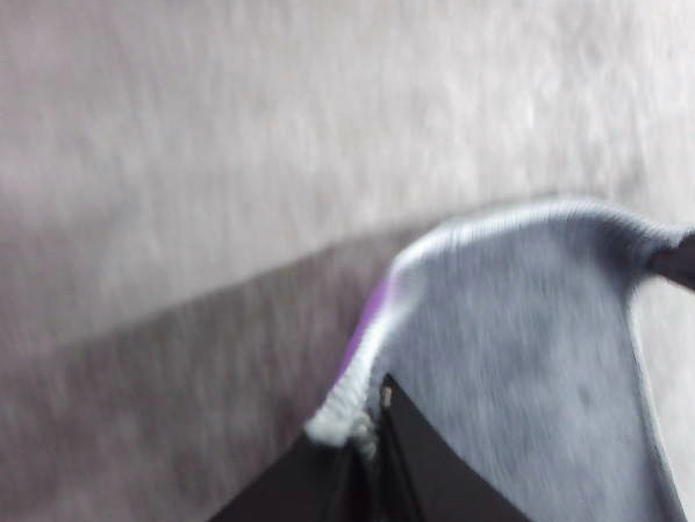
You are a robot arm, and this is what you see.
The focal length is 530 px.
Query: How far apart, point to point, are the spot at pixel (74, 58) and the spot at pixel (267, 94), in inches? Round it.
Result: 2 in
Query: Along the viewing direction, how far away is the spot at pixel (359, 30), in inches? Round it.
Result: 6 in
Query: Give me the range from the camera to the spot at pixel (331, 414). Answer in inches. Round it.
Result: 4 in
